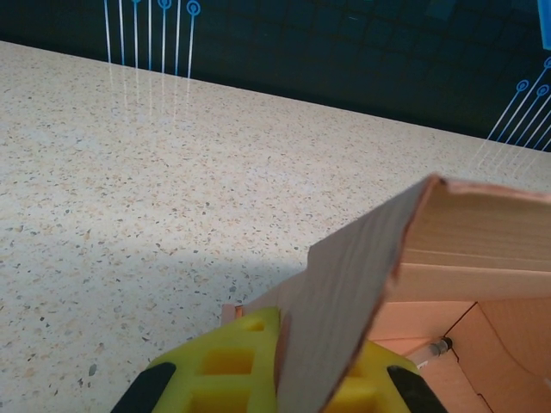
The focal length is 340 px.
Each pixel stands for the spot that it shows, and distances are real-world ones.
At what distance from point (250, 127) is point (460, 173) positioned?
0.885 feet

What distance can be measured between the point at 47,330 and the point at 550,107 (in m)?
0.71

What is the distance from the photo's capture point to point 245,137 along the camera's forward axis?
373 mm

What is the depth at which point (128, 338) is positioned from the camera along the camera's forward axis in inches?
6.91

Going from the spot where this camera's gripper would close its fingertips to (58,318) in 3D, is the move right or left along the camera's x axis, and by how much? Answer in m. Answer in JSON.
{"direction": "left", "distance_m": 0.116}

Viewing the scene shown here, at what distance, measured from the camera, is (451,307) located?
189 millimetres

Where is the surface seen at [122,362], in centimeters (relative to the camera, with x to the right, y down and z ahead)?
(-7.6, 7.8, 16.6)

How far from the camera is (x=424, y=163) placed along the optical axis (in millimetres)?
422

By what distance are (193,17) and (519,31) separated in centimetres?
45.5

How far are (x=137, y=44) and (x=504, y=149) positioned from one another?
57.6cm

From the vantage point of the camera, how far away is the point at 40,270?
0.20 m

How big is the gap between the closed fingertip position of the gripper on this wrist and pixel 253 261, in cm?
14.3

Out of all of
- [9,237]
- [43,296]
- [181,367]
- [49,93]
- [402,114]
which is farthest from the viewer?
[402,114]

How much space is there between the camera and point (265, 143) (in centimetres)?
37.3

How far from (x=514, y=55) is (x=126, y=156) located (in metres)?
0.55

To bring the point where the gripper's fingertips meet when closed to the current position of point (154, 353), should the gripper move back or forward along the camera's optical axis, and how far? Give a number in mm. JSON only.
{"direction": "forward", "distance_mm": 80}

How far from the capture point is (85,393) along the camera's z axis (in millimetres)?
152

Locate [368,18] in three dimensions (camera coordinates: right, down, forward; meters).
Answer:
(0.126, -0.256, 0.453)

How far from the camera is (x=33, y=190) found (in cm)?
24.2

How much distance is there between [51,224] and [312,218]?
19.2 centimetres

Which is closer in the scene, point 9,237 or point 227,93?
point 9,237

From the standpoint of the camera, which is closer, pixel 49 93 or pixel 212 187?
pixel 212 187

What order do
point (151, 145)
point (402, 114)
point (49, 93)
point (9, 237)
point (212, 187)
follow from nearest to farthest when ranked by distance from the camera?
point (9, 237) < point (212, 187) < point (151, 145) < point (49, 93) < point (402, 114)

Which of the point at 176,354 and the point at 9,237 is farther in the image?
the point at 9,237

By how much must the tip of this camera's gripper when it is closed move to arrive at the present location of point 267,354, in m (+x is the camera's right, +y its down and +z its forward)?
(-0.003, -0.005, -0.026)

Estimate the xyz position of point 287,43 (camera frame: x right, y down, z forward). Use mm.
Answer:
(18, -229, 469)

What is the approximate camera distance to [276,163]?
0.34m
